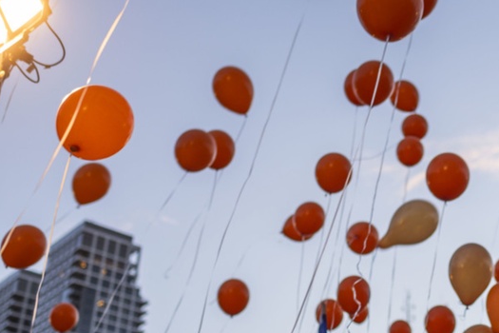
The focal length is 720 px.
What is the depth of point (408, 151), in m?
7.758
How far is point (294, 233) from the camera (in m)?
7.930
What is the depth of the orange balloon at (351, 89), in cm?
715.2
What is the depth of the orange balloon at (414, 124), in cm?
803.1
